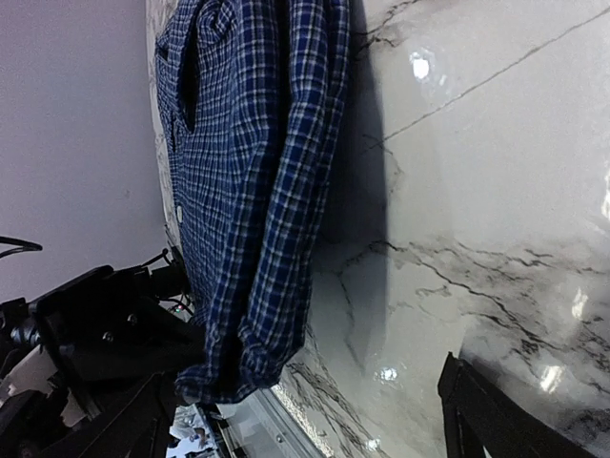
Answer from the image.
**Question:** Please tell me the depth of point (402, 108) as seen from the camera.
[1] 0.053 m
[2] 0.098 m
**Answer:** 2

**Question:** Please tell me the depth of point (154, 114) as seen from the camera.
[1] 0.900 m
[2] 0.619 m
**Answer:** 2

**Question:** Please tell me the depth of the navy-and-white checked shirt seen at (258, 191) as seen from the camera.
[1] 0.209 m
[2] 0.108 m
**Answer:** 2

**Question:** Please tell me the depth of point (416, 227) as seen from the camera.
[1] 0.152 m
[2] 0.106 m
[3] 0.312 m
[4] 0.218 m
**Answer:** 2

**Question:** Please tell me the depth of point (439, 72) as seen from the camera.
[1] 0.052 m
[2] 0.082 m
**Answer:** 2

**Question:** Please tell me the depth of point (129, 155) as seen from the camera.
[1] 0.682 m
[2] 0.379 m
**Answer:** 1

